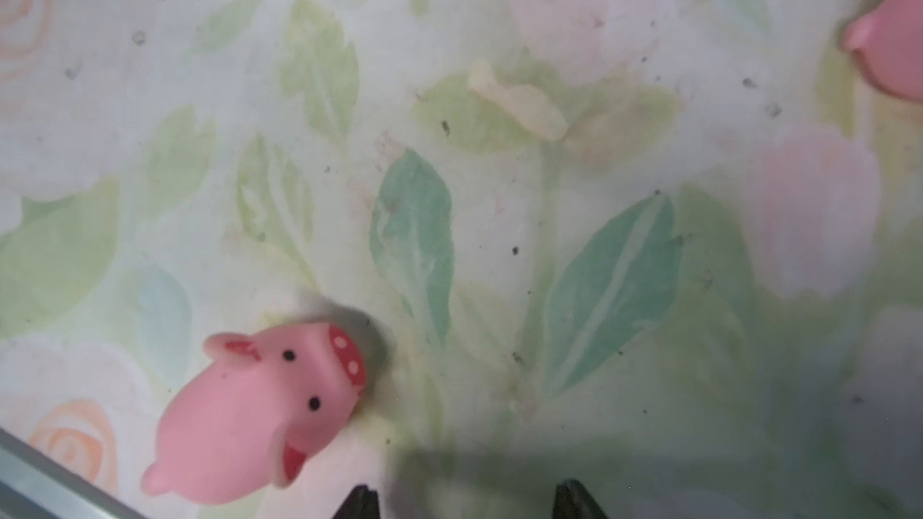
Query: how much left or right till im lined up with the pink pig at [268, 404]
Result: 0.040 m to the left, approximately.
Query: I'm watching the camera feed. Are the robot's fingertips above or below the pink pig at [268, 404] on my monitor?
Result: In the photo, the robot's fingertips are below the pink pig at [268, 404].
